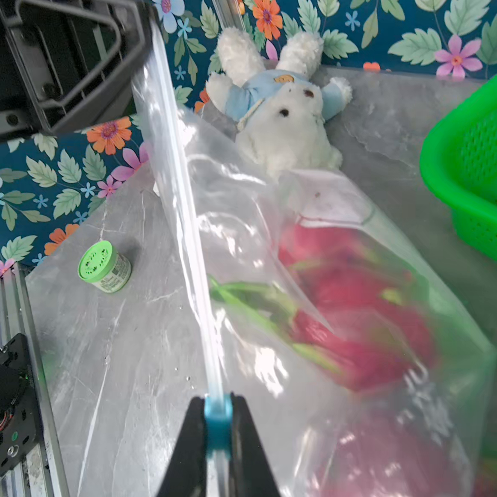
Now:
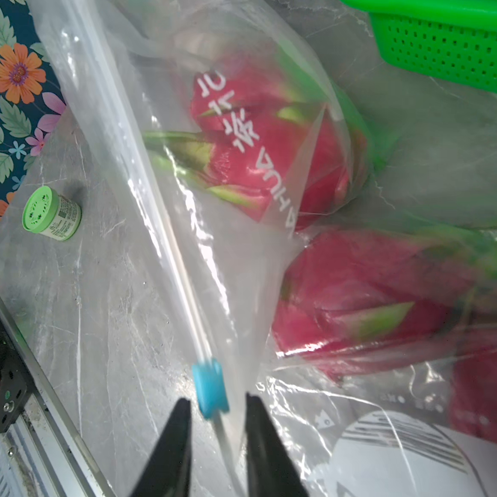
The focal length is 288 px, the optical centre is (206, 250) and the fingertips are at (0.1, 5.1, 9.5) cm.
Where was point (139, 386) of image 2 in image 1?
[146, 484]
